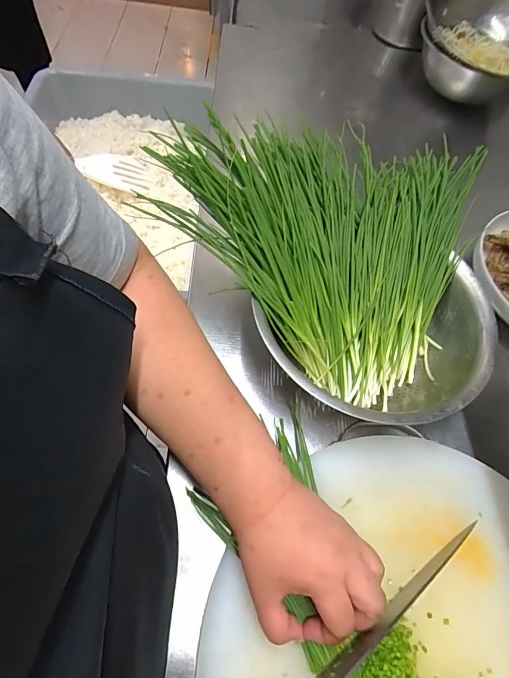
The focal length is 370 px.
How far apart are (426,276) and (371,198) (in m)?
0.114

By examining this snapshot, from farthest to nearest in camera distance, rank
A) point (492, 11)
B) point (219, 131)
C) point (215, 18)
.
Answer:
point (215, 18), point (492, 11), point (219, 131)

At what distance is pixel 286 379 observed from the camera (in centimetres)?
42.5

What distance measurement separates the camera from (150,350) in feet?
0.962

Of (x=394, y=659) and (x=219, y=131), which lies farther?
(x=219, y=131)

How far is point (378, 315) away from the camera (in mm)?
407

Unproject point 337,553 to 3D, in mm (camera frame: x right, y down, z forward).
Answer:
(60, 157, 269)

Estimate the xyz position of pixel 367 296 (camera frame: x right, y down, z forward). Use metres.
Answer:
(0.126, -0.048, 0.411)

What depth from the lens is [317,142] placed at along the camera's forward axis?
1.357ft

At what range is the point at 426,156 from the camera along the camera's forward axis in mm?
473

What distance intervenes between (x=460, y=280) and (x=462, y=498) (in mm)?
238

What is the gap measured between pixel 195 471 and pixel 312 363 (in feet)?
0.553

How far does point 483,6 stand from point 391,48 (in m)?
0.184

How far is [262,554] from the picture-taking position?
276mm

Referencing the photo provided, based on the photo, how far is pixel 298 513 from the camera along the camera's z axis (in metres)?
0.285

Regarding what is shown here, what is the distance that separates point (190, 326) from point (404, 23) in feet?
3.302

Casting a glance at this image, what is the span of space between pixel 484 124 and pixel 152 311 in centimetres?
86.6

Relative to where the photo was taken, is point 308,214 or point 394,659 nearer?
point 394,659

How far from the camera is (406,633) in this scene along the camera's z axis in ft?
0.995

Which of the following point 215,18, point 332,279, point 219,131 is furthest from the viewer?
point 215,18

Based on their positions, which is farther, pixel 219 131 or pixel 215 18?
pixel 215 18

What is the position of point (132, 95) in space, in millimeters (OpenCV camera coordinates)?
(-287, -574, 863)

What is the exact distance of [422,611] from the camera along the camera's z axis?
31.3cm
